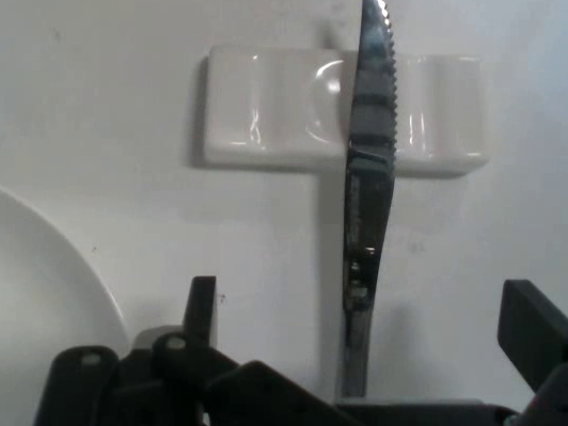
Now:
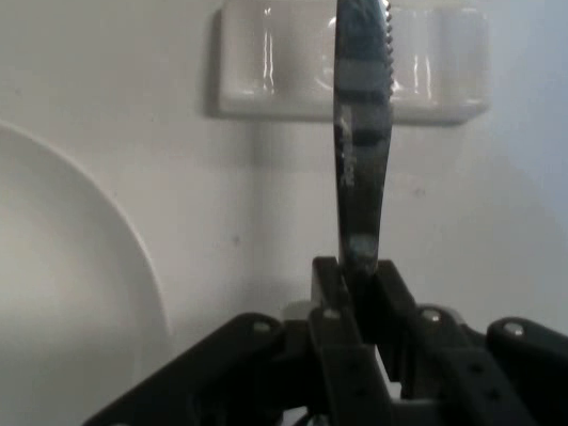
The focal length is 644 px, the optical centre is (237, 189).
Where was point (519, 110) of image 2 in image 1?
[521, 162]
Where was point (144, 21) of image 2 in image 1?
[129, 69]
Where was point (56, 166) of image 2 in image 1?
[31, 219]
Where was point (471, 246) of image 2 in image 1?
[472, 306]
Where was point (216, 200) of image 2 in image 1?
[200, 254]
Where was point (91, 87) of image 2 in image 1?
[72, 136]
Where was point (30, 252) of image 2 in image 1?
[2, 309]
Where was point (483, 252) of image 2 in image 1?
[485, 313]
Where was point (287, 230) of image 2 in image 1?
[276, 287]
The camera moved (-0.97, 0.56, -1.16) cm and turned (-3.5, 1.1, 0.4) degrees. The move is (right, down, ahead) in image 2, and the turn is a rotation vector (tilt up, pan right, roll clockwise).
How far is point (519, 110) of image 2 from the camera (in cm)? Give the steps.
Same point in image 1: (521, 162)
Lens distortion: small
Corrected for the turn = (521, 162) rotated by (3.5, -1.1, -0.4) degrees = (507, 121)
Shift in x = 507 - 519 = -12 px
Pixels from centre = 507 - 237 = 270 px
Depth = (focal length * move right - pixels from centre * move ahead) / shift = (644 * (-0.97) - 270 * (-1.16)) / (-12) = (-624.68 - (-313.2)) / (-12) = -311.48 / (-12) = 26.0 cm
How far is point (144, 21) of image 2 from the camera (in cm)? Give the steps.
Same point in image 1: (129, 69)
Lens distortion: small
Corrected for the turn = (129, 69) rotated by (3.5, -1.1, -0.4) degrees = (114, 28)
Shift in x = 114 - 144 = -30 px
Pixels from centre = 114 - 237 = -123 px
Depth = (focal length * move right - pixels from centre * move ahead) / shift = (644 * (-0.97) - (-123) * (-1.16)) / (-30) = (-624.68 - 142.68) / (-30) = -767.36 / (-30) = 25.6 cm
